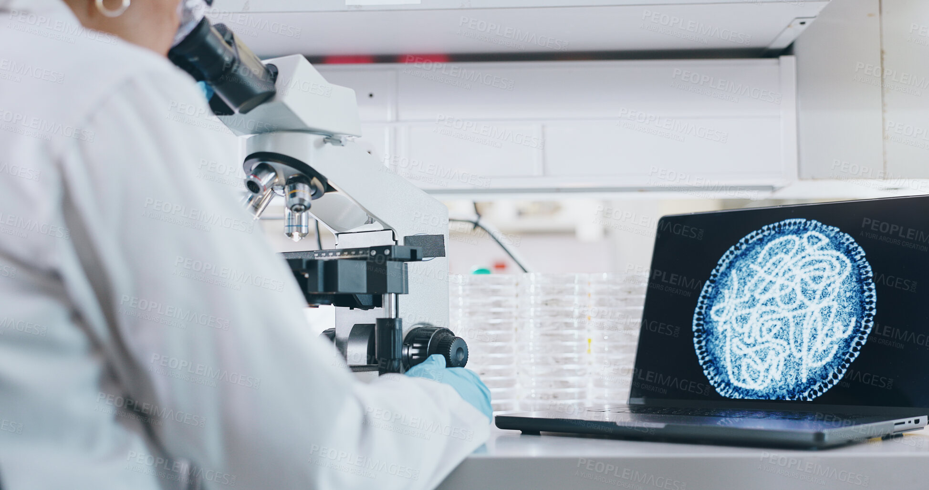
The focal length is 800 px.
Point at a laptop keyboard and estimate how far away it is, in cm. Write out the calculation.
Location: (732, 412)
Opposite edges: (590, 409), (860, 417)
Span in pixels = sqrt((860 - 590)^2 + (417 - 409)^2) = 270 px
Actual span: about 22.8 cm
Distance = focal length * actual span / span in pixels = 800 * 22.8 / 270 = 67.6 cm
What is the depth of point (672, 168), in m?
1.151
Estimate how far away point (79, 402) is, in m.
0.430
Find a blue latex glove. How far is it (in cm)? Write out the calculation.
Location: (456, 381)
Opposite edges: (422, 362), (492, 409)
Span in pixels = sqrt((492 - 422)^2 + (409 - 362)^2) = 84 px
Actual span: about 6.7 cm
Distance = focal length * actual span / span in pixels = 800 * 6.7 / 84 = 63.8 cm
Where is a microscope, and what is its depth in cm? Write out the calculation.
Location: (333, 195)
Opposite edges: (203, 17), (448, 365)
Span in pixels = sqrt((448 - 203)^2 + (365 - 17)^2) = 426 px
Actual span: about 36.4 cm
Distance = focal length * actual span / span in pixels = 800 * 36.4 / 426 = 68.4 cm
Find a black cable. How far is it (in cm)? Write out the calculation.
Location: (494, 238)
Opposite edges: (450, 217), (527, 270)
Span in pixels = sqrt((527 - 450)^2 + (270 - 217)^2) = 93 px
Actual span: about 13.8 cm
Distance = focal length * actual span / span in pixels = 800 * 13.8 / 93 = 118.7 cm
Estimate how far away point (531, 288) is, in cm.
99.9
